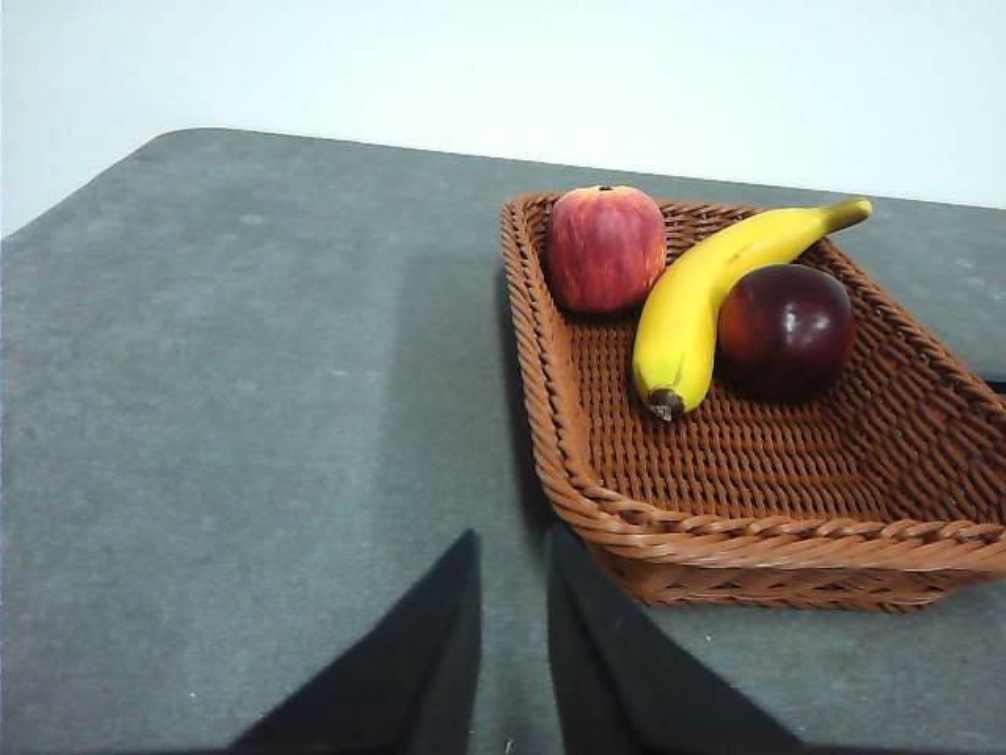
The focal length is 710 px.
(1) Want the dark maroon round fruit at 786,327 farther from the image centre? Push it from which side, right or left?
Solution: left
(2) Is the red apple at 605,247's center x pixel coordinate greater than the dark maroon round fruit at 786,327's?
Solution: no
